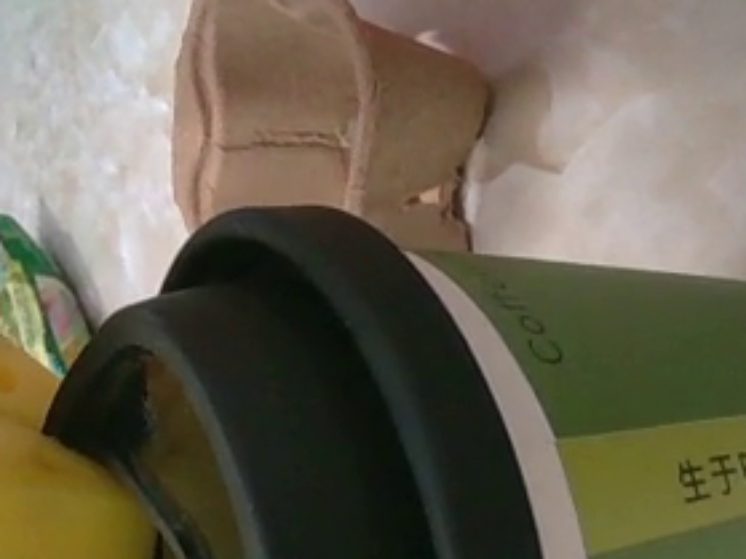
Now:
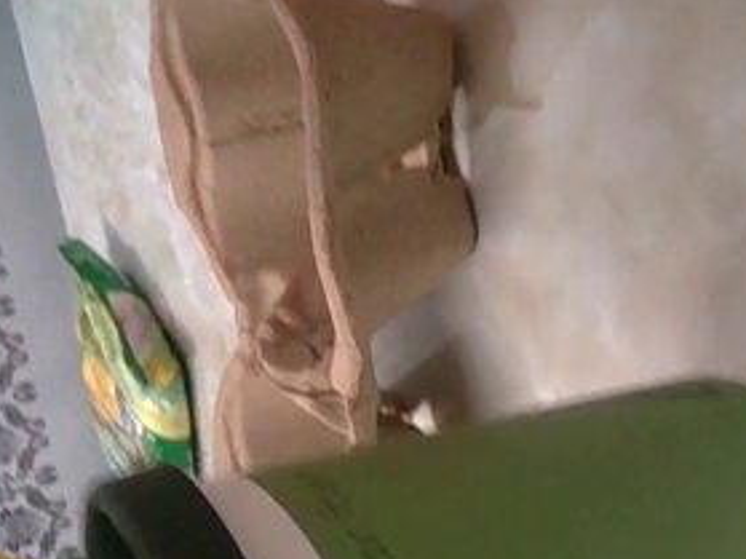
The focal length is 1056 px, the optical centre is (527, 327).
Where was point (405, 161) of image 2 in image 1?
[421, 197]
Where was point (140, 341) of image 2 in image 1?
[63, 328]
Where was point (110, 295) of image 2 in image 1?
[38, 278]
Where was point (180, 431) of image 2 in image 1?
hidden
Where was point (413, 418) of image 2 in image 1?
hidden
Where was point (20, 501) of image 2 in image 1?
out of view
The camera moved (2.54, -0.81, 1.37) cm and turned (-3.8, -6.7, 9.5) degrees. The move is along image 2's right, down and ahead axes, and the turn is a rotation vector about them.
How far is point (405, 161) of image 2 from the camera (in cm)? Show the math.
Match in image 1: (421, 197)
Lens distortion: small
With the camera's turn undone = (421, 197) rotated by (3.8, 6.7, -9.5) degrees = (518, 136)
Shift in x = 518 - 405 = 113 px
Pixels from centre = 518 - 527 = -9 px
Depth = (focal length * move right - pixels from centre * move ahead) / shift = (1056 * 2.54 - (-9) * 1.37) / 113 = (2682.24 - (-12.33)) / 113 = 2694.57 / 113 = 23.8 cm
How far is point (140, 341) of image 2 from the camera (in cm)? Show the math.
Match in image 1: (63, 328)
Lens distortion: small
With the camera's turn undone = (63, 328) rotated by (3.8, 6.7, -9.5) degrees = (204, 323)
Shift in x = 204 - 140 = 64 px
Pixels from centre = 204 - 527 = -323 px
Depth = (focal length * move right - pixels from centre * move ahead) / shift = (1056 * 2.54 - (-323) * 1.37) / 64 = (2682.24 - (-442.51)) / 64 = 3124.75 / 64 = 48.8 cm
